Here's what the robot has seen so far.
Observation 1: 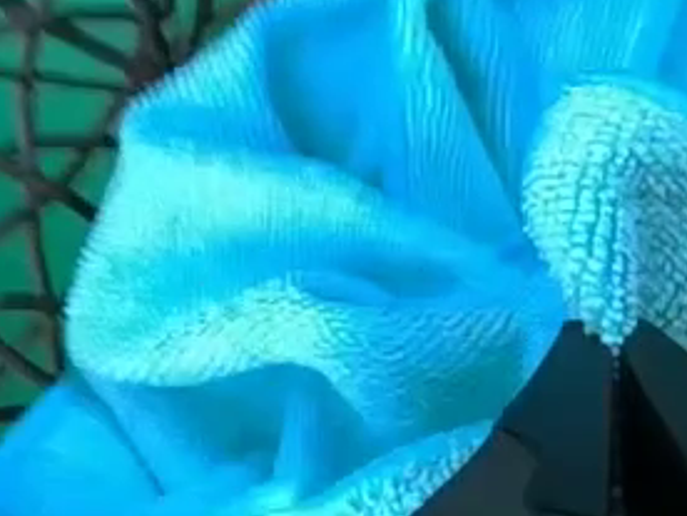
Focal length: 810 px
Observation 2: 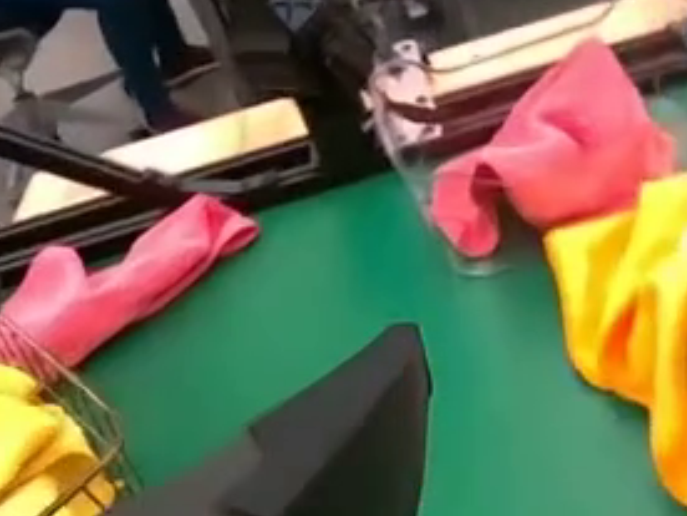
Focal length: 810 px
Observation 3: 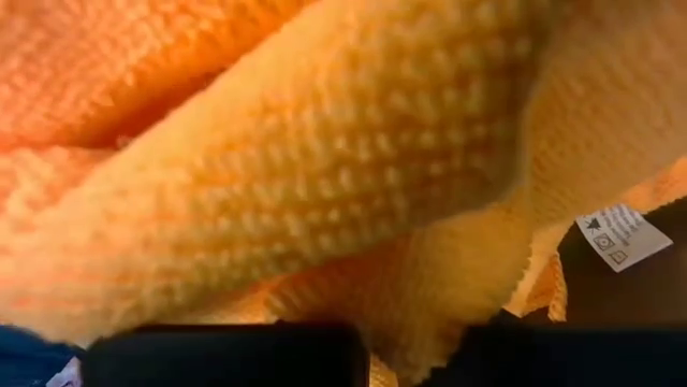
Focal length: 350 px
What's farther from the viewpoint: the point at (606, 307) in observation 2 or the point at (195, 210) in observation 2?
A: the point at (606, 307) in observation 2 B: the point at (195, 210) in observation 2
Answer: B: the point at (195, 210) in observation 2
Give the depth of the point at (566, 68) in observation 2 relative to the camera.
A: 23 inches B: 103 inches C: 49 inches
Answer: A: 23 inches
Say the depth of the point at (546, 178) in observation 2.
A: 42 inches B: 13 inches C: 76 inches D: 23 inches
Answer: D: 23 inches
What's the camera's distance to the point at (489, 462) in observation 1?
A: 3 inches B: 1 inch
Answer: A: 3 inches
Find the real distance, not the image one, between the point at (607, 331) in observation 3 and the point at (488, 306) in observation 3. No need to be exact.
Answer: 1 inch
